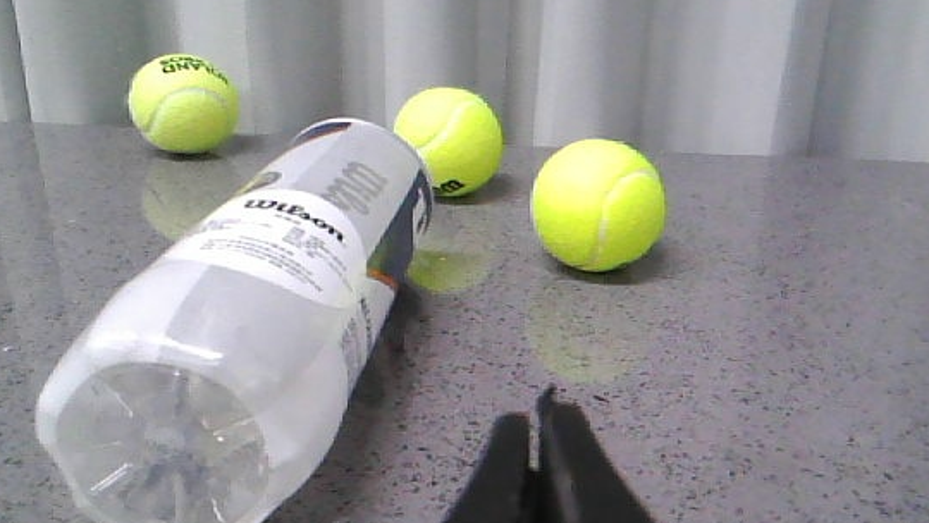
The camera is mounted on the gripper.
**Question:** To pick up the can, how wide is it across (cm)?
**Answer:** 7.3 cm.

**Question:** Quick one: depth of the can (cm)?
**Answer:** 21.9 cm.

